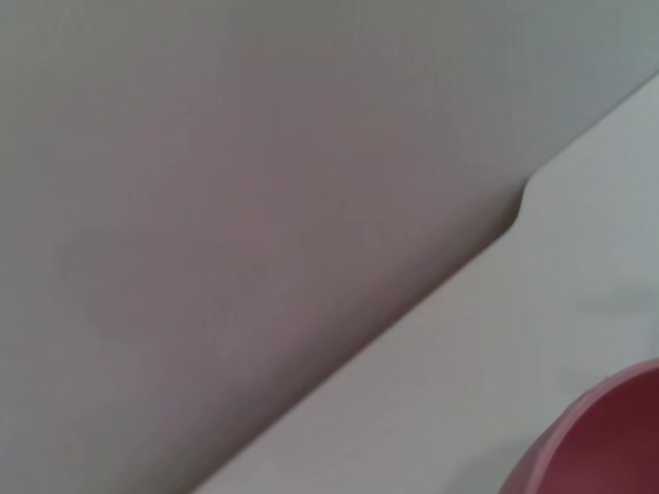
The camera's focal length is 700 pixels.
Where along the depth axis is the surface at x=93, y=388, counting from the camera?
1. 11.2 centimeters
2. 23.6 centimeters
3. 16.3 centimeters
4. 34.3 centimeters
4

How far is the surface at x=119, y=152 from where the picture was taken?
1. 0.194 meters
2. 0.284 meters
2

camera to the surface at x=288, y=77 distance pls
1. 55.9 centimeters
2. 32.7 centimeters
2

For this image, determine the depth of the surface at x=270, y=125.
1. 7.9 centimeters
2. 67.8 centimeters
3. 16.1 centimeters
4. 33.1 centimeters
4

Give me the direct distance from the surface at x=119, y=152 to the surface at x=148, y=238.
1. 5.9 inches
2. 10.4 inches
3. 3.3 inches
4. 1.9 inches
4

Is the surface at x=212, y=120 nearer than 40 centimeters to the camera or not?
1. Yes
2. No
1

